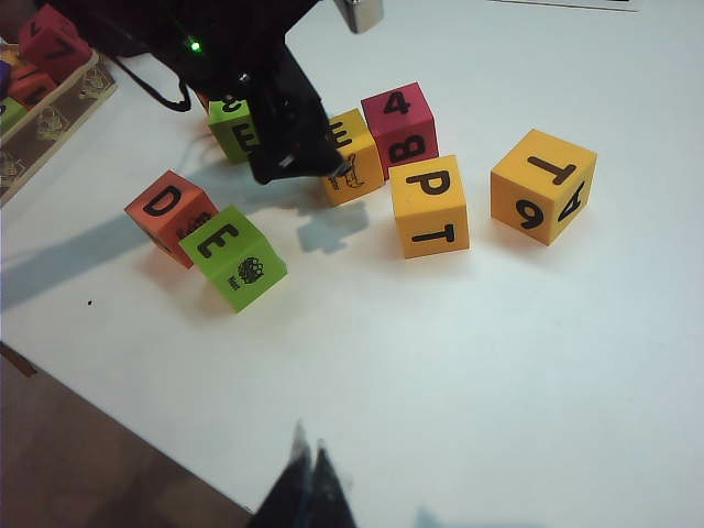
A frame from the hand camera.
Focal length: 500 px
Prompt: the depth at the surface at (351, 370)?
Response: roughly 34.3 cm

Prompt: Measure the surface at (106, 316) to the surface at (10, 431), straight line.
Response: roughly 115.6 cm

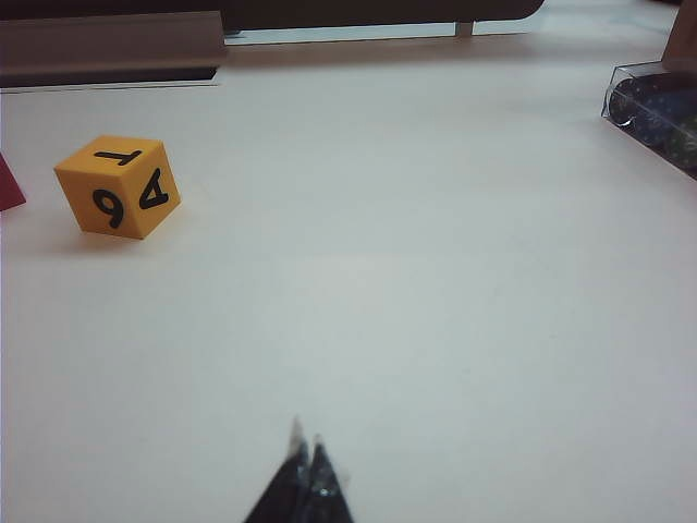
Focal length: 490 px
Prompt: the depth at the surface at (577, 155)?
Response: roughly 41.5 cm

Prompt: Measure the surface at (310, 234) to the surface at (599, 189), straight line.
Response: roughly 21.9 cm

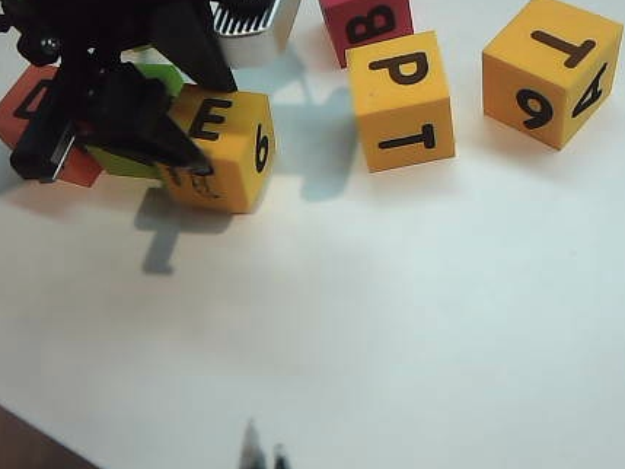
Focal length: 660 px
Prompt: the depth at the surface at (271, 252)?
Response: roughly 36.7 cm

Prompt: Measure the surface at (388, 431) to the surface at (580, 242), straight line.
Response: roughly 13.3 cm

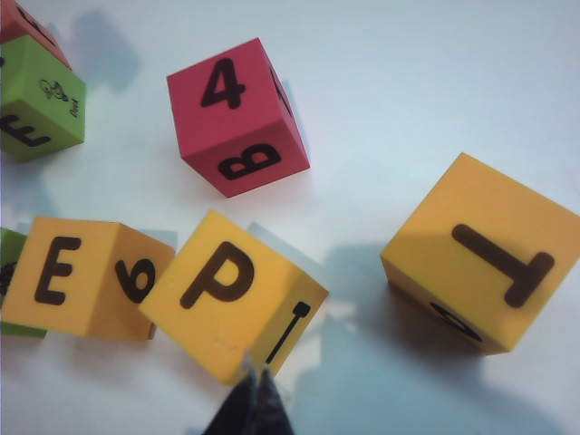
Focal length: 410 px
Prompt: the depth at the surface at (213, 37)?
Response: roughly 28.1 cm

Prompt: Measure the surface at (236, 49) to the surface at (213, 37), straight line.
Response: roughly 9.2 cm

